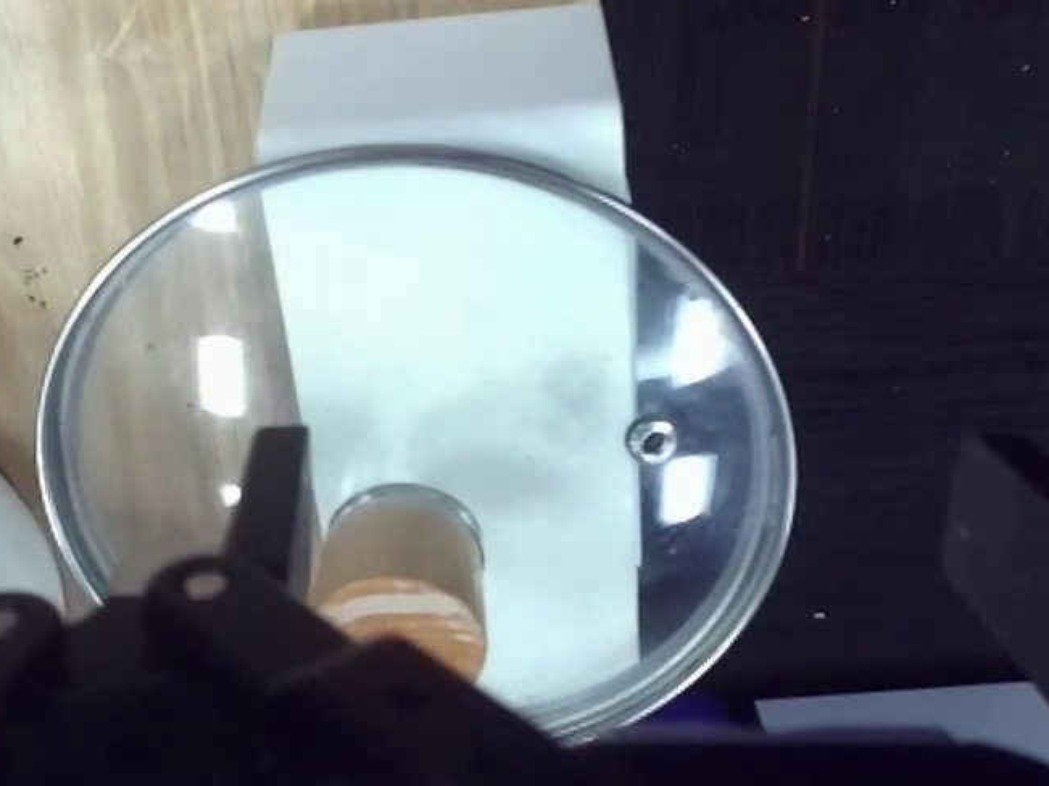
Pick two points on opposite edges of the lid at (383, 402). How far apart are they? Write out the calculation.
Actual size ≈ 16.2 cm
Opposite edges: (76, 310), (789, 524)
Size in pixels = √((789 − 76)² + (524 − 310)²) = 744 px
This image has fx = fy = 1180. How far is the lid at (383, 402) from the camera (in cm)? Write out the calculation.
Distance = focal length × actual size / size in pixels = 1180 × 16.2 / 744 = 25.7 cm
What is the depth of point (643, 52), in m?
0.985
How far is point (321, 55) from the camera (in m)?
0.267
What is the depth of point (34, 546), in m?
0.358
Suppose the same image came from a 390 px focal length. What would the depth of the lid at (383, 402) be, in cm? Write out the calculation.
Distance = focal length × actual size / size in pixels = 390 × 16.2 / 744 = 8.5 cm
